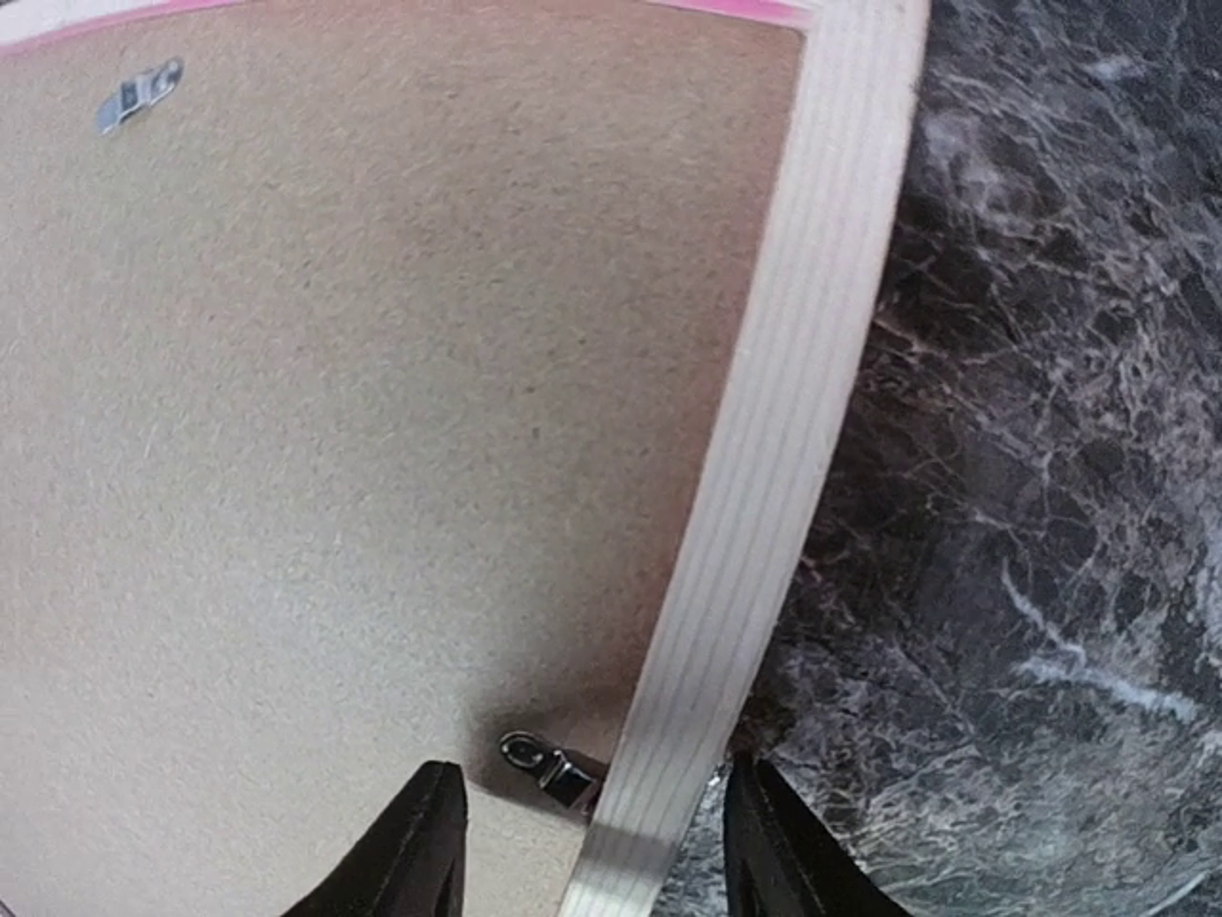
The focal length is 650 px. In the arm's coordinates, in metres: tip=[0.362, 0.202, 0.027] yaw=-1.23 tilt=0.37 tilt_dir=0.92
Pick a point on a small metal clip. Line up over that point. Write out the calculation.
Small metal clip: pixel (566, 774)
Going straight down, the gripper lands at: (598, 787)
Gap right in the image ≈ -0.007 m
Gap up in the image ≈ -0.002 m
Image right, in the arm's axes = (cos(yaw), sin(yaw)) = (cos(-1.23), sin(-1.23)) = (0.334, -0.942)
Image up, in the arm's axes = (-sin(yaw), cos(yaw)) = (0.942, 0.334)
Move = gap right × image right + gap up × image up = -0.007 × (0.334, -0.942) + (-0.002) × (0.942, 0.334) = (-0.004, 0.006) m
Goal = tip + move = (0.362, 0.202) + (-0.004, 0.006) = (0.358, 0.208) m
Distance to move = √((-0.004)² + 0.006²) = 0.007 m
Lined up before moving (within 0.02 m)? 0.007 < 0.02, so yes
